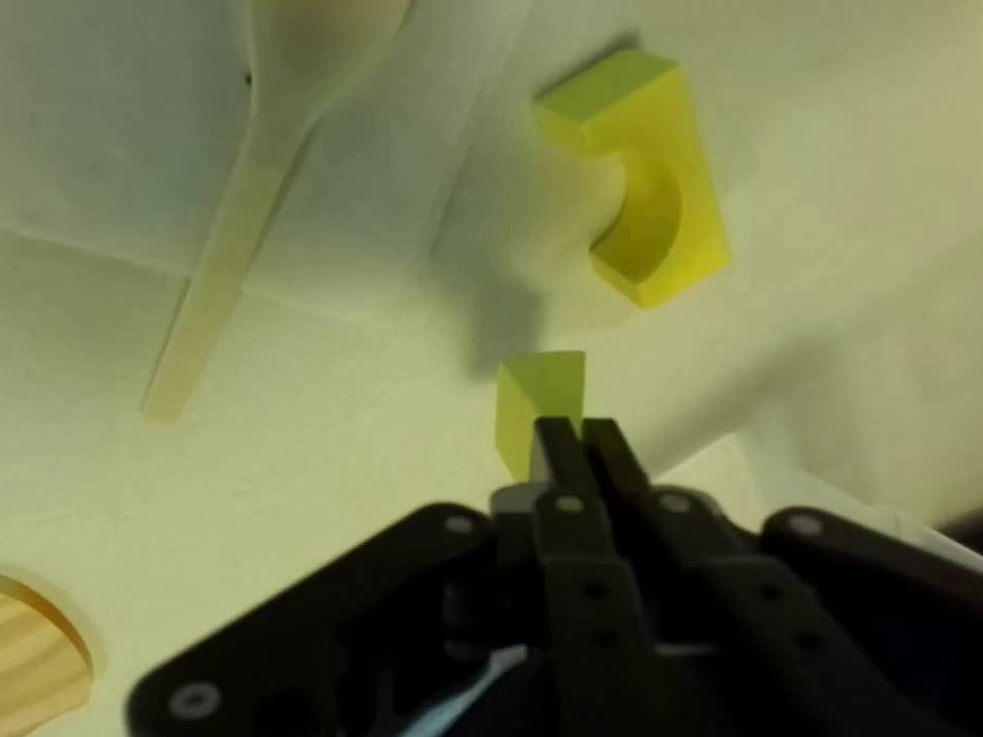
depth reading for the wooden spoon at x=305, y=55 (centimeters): 19.0
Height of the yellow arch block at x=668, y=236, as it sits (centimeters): 3.0
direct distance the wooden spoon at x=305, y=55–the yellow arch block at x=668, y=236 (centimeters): 10.8
